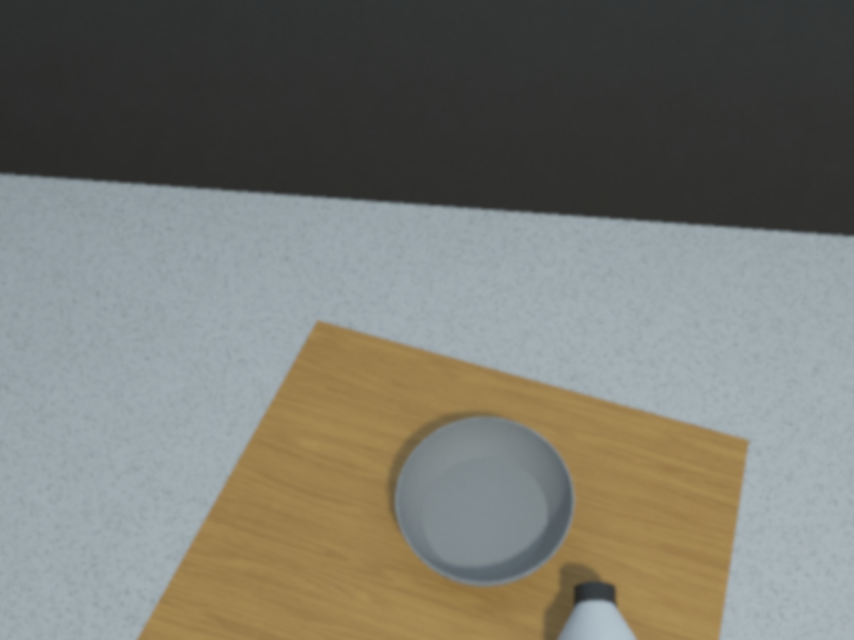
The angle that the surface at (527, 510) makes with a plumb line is 90 deg.
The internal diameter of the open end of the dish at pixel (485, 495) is 5.1 inches.
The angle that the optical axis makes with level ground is 53 deg.
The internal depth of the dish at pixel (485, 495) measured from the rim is 1.3 inches.
